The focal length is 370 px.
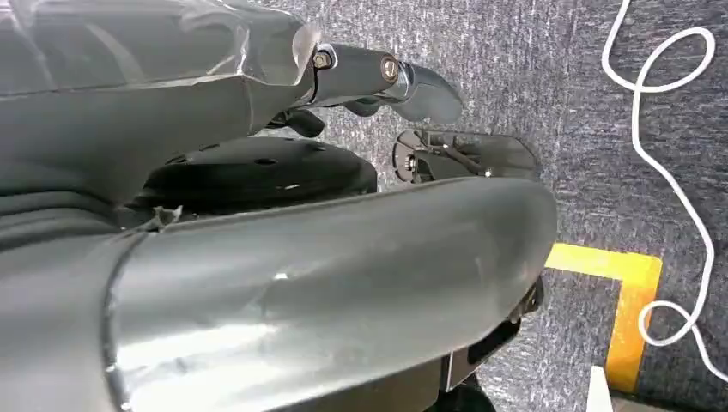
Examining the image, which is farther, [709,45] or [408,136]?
[408,136]

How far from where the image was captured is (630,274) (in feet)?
1.71

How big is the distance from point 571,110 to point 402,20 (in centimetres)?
28.1

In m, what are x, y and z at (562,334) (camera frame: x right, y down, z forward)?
(0.310, 0.204, 0.588)

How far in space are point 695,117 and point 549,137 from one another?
0.16 meters

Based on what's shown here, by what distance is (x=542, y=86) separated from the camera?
0.50 m

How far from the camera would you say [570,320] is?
0.58 m

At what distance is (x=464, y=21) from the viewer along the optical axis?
1.718ft

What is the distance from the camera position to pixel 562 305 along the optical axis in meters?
0.57

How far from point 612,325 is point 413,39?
1.742ft

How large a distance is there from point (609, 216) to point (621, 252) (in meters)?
0.06

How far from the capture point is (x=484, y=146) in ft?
1.80

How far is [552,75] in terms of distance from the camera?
0.49 m

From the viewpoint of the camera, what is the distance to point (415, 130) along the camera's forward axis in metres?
0.59

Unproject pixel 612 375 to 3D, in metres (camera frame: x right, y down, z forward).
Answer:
(0.379, 0.262, 0.569)

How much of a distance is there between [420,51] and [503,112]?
0.520 feet

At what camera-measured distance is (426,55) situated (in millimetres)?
562

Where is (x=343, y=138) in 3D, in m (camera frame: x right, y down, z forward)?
(-0.048, -0.127, 0.671)

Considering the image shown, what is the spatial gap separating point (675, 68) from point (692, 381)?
437mm

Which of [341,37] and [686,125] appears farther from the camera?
[341,37]
